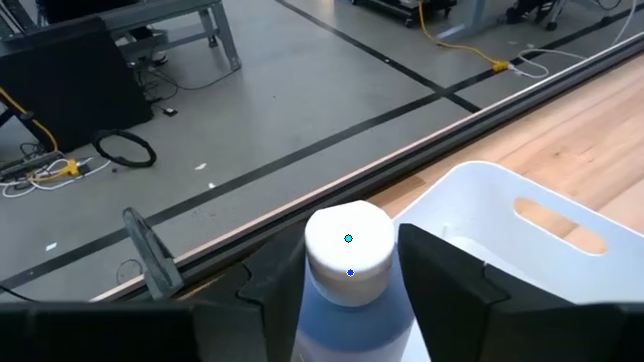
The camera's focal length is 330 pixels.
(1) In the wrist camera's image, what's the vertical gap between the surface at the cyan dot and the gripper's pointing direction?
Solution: 1.0cm up.
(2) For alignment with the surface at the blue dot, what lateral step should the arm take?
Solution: 0.3cm left.
